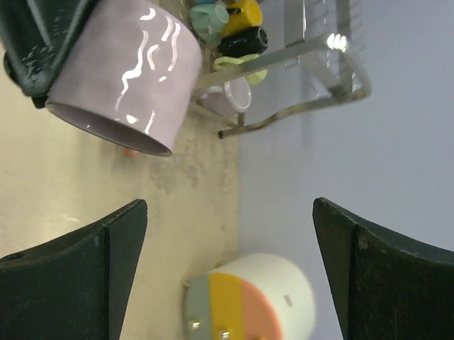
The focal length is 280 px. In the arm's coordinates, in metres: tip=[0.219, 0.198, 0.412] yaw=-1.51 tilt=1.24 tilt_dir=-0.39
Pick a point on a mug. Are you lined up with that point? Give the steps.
Mug: pixel (123, 85)
Going straight down, the gripper lands at: (10, 206)
Offset right in the picture ≈ -0.033 m (measured parallel to the ground, though from here the point appears right of the landing spot)
Offset up in the picture ≈ 0.071 m
Picture right, in the arm's axes = (cos(yaw), sin(yaw)) = (cos(-1.51), sin(-1.51)) = (0.061, -0.998)
Picture up, in the arm's axes = (-sin(yaw), cos(yaw)) = (0.998, 0.061)
Move = offset right × picture right + offset up × picture up = -0.033 × (0.061, -0.998) + 0.071 × (0.998, 0.061) = (0.069, 0.037) m
New position = tip + move = (0.219, 0.198) + (0.069, 0.037) = (0.288, 0.235) m
Length of the move = √(0.069² + 0.037²) = 0.078 m
Lined up (within 0.02 m)? 0.078 ≥ 0.02, so no
